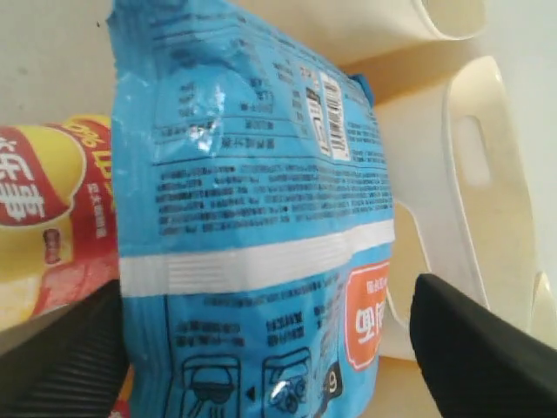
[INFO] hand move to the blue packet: Left: 0.00m; up: 0.03m; back: 0.03m
